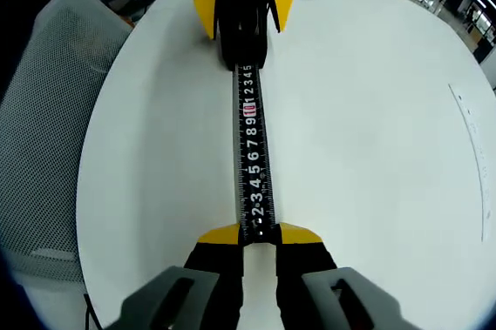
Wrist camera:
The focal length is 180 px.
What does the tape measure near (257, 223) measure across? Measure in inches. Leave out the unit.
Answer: 0.8
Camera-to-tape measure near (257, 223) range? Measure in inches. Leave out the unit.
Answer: 4.4
